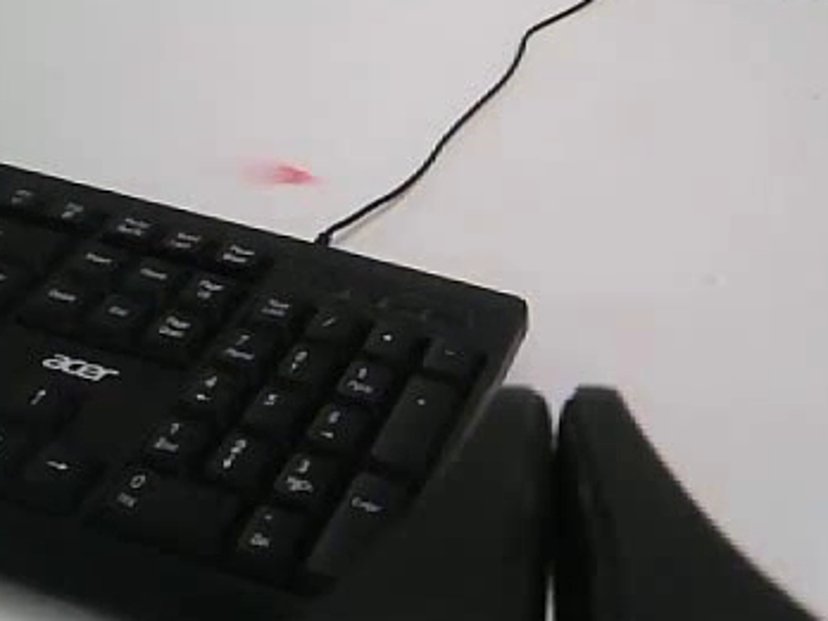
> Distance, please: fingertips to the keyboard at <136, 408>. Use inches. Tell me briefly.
The keyboard at <136, 408> lies roughly 9.8in from the fingertips.
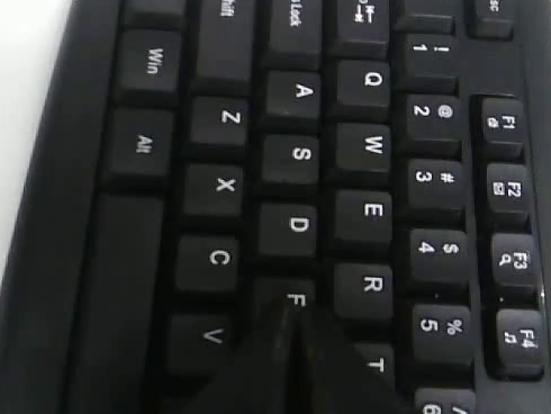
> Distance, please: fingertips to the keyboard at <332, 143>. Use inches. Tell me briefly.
The keyboard at <332, 143> lies roughly 2.4in from the fingertips.
